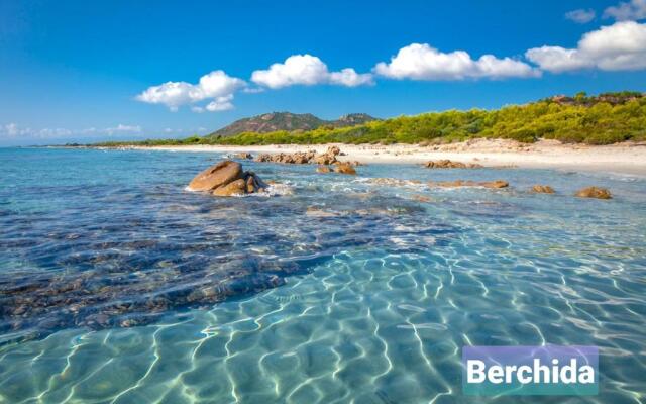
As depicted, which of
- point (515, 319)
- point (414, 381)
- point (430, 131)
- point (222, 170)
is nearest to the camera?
point (414, 381)

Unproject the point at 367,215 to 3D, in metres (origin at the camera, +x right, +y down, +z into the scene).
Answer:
(1.08, 0.33, 9.78)

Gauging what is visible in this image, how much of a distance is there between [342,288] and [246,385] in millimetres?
2187

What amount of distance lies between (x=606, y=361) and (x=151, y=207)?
33.7ft

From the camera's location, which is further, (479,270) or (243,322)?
(479,270)

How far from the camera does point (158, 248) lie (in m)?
6.72

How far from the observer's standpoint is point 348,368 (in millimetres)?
3461

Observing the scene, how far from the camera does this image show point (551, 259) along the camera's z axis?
246 inches

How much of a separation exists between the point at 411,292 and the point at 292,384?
2272 mm

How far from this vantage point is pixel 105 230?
7977 millimetres

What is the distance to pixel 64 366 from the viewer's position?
344 centimetres

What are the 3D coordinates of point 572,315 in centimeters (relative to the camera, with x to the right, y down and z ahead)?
(269, 122, 437)

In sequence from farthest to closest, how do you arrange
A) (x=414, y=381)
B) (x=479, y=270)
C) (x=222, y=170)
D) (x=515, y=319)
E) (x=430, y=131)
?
(x=430, y=131) > (x=222, y=170) > (x=479, y=270) > (x=515, y=319) > (x=414, y=381)

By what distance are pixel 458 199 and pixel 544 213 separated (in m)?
2.74

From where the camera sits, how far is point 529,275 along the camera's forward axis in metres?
5.57

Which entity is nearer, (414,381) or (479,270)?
(414,381)

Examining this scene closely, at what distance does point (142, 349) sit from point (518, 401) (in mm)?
3196

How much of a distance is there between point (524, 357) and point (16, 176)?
25105 millimetres

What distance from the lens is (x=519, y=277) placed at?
549 centimetres

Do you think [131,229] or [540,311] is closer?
[540,311]

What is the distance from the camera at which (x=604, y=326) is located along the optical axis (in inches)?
162

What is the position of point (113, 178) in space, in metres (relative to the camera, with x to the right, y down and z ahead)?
(-10.24, -1.16, 19.83)

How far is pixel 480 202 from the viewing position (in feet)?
38.8
